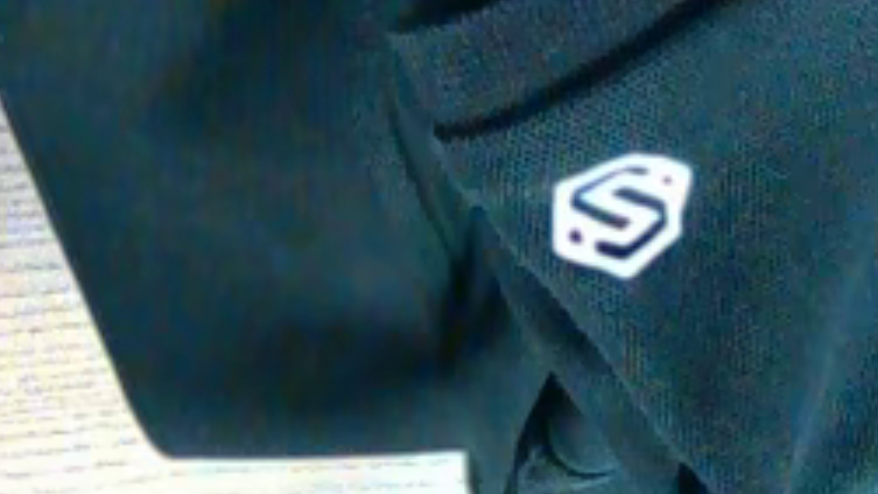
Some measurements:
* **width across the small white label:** 17 mm
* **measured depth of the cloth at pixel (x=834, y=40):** 146 mm
